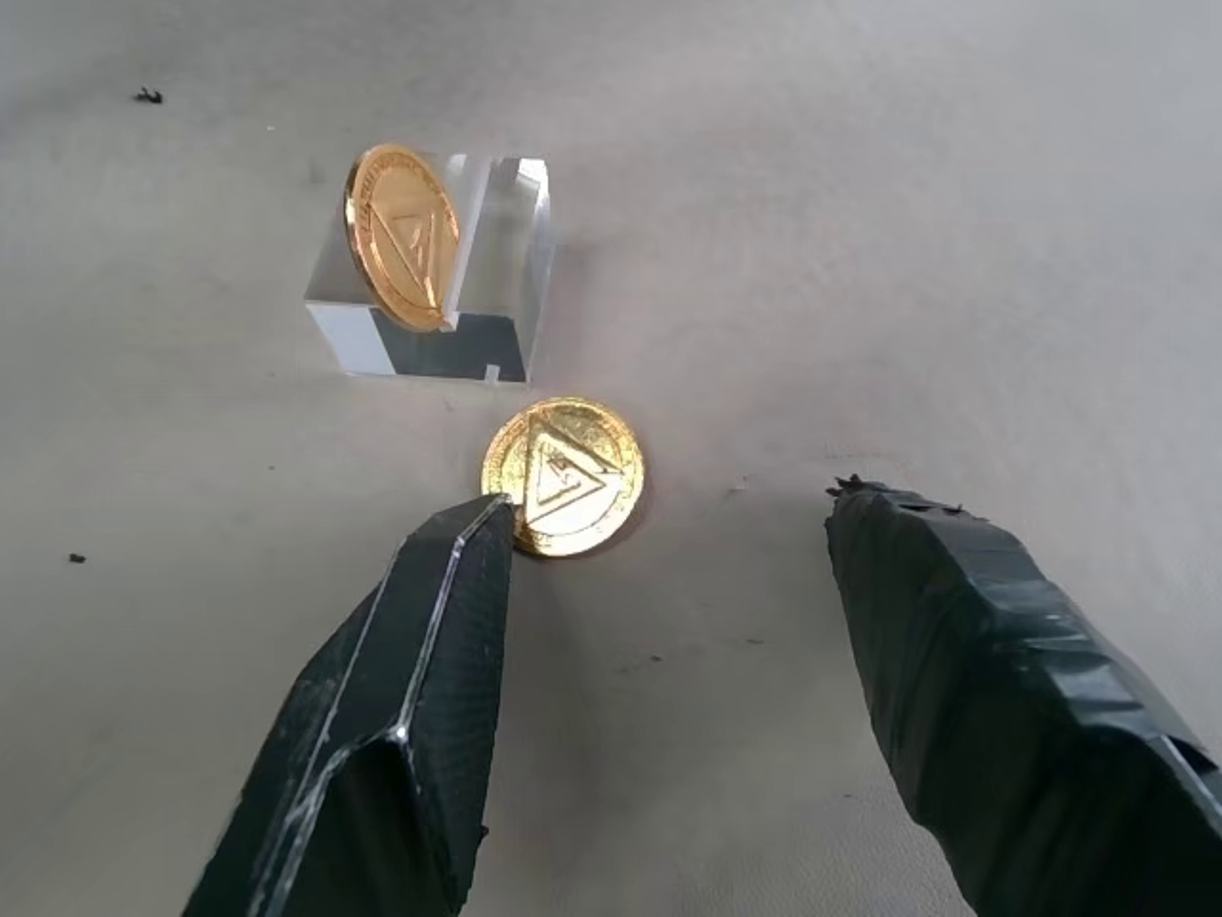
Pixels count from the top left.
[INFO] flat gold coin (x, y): (x=564, y=478)
